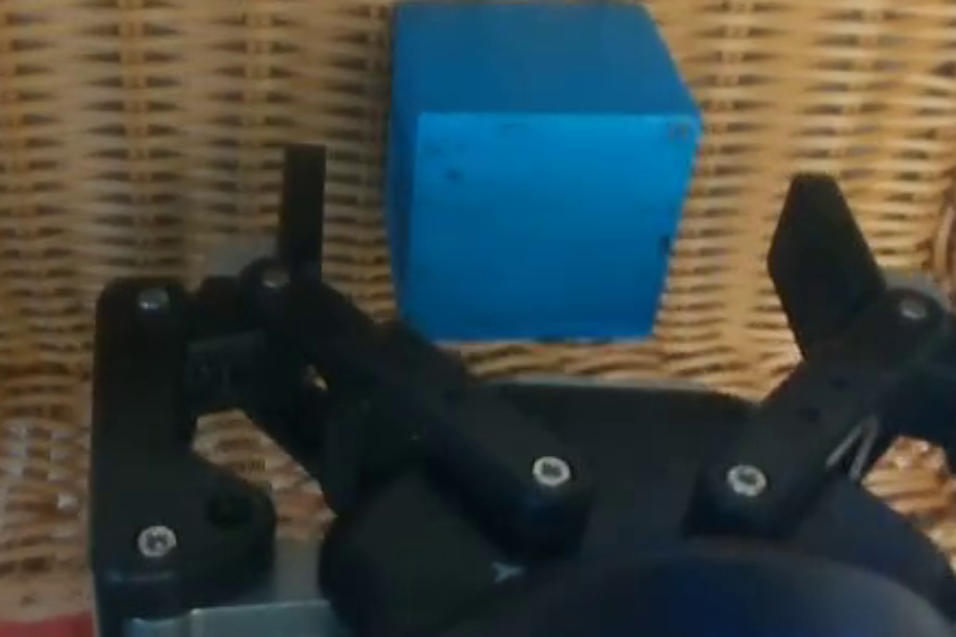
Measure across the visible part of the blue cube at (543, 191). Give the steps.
True size ≈ 6.9 cm
Opposite edges: (543, 1), (543, 338)
Apparent size = 338 − 1 = 337 px
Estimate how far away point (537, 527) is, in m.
0.135
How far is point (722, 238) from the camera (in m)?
0.314
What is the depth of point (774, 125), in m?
0.297
